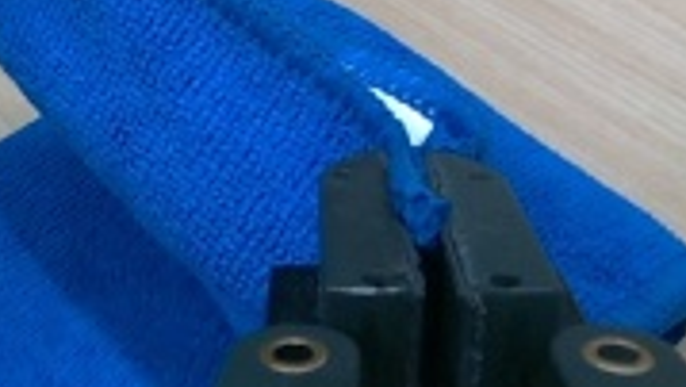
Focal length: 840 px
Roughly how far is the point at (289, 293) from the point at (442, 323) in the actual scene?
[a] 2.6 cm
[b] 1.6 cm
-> [b] 1.6 cm
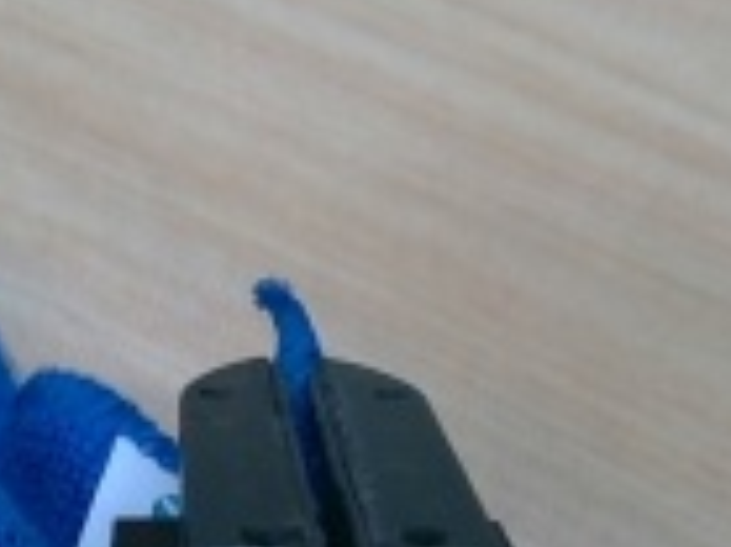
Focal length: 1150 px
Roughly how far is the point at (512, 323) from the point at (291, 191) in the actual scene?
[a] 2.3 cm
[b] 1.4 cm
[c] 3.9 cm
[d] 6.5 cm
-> [c] 3.9 cm
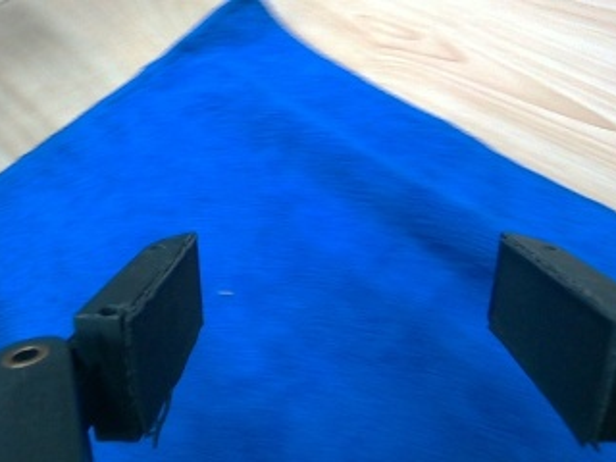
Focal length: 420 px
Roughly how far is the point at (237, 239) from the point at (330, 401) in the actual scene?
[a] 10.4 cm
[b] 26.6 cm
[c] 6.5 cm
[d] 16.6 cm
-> [c] 6.5 cm
